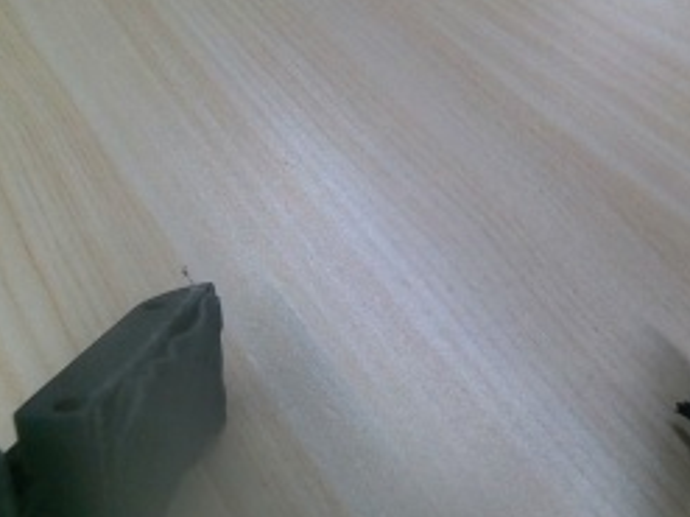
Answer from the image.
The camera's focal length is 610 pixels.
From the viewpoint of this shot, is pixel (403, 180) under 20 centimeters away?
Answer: Yes.
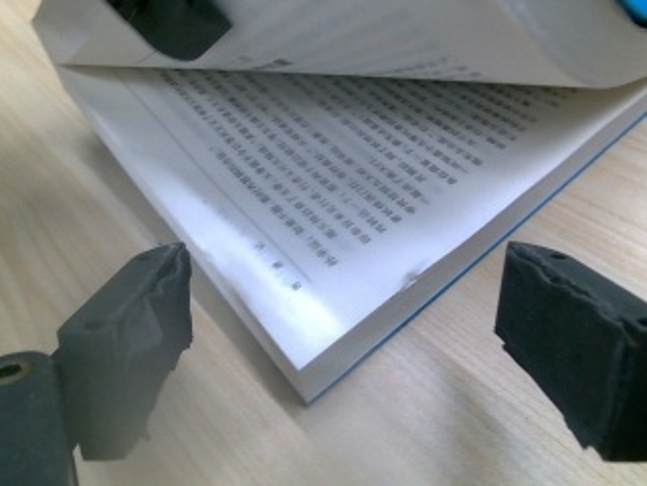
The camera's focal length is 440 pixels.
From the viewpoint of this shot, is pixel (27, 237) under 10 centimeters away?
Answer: No.
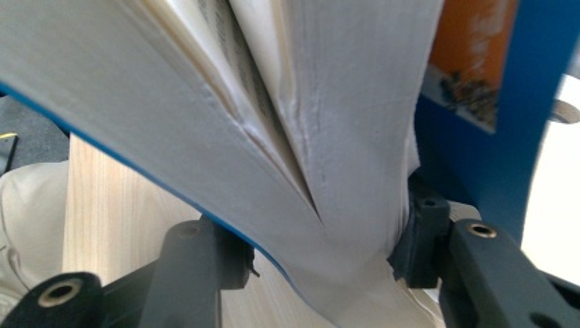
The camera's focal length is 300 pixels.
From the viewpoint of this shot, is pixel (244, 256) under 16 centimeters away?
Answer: Yes.
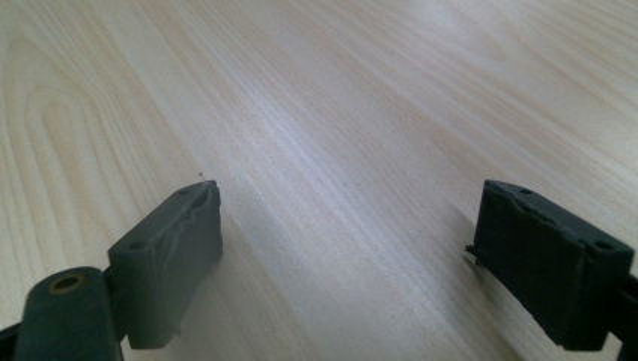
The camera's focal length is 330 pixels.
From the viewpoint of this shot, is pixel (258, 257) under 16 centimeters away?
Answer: Yes.
